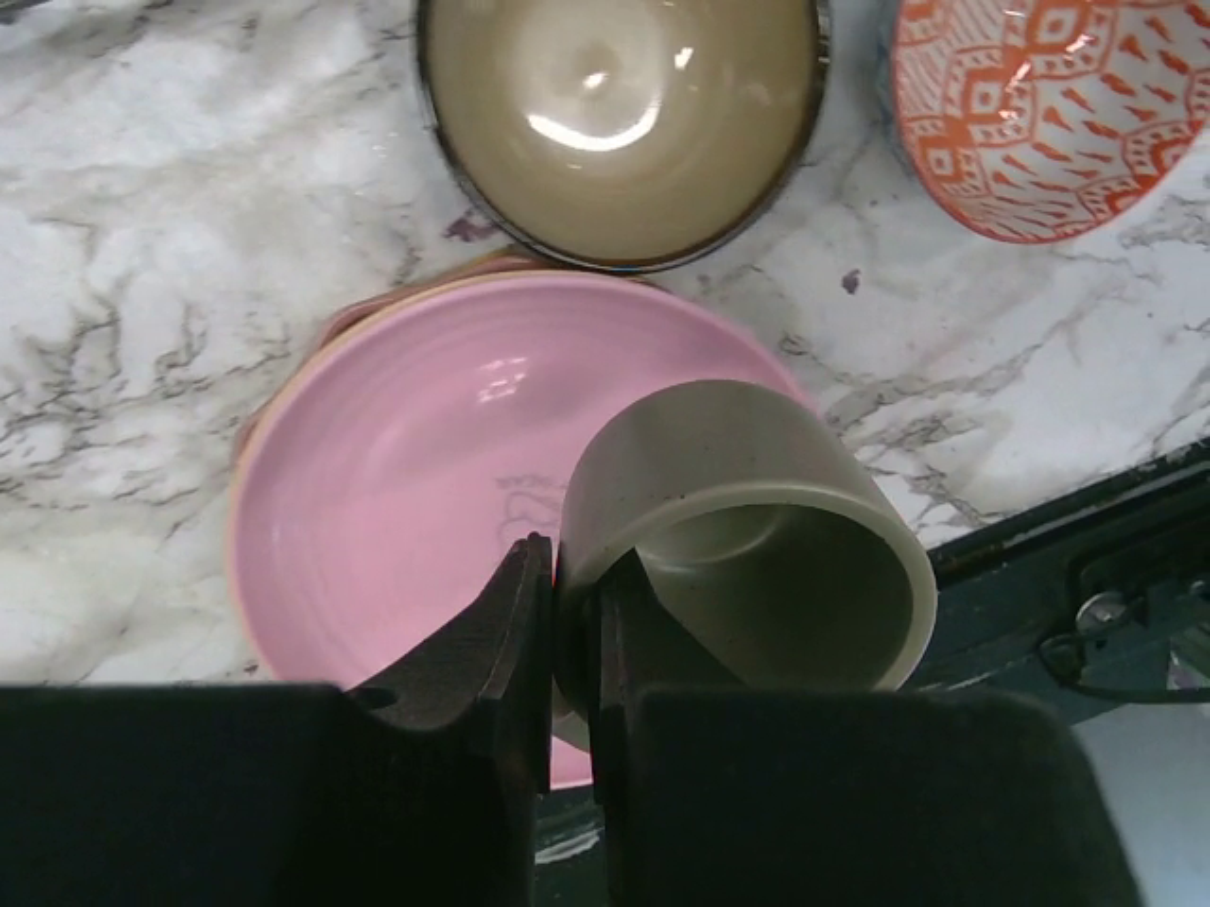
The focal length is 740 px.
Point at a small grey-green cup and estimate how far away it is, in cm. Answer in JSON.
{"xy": [776, 548], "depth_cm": 17.1}
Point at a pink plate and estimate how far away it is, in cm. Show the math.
Location: (426, 443)
Edges: (233, 588), (676, 299)
Size in the image = √((676 - 233)² + (588 - 299)²) = 529 px
Physical size ≈ 16.1 cm
Depth = focal length × physical size / size in the image = 740 × 16.1 / 529 = 22.5 cm
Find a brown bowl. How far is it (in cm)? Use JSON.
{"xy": [624, 133], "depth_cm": 24.8}
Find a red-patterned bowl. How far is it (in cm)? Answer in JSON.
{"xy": [1044, 112], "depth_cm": 26.7}
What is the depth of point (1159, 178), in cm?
24.0
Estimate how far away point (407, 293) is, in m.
0.27
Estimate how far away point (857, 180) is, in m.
0.28
